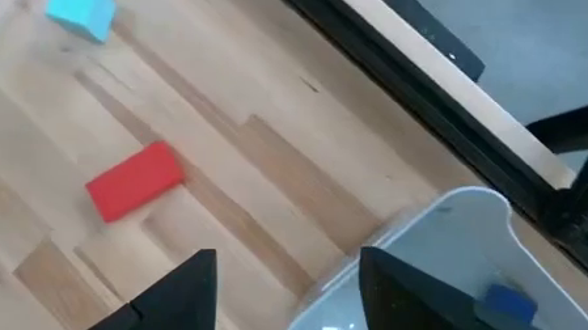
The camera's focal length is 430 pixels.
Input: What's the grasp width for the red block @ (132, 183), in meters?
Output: 0.031m
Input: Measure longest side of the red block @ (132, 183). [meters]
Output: 0.063m
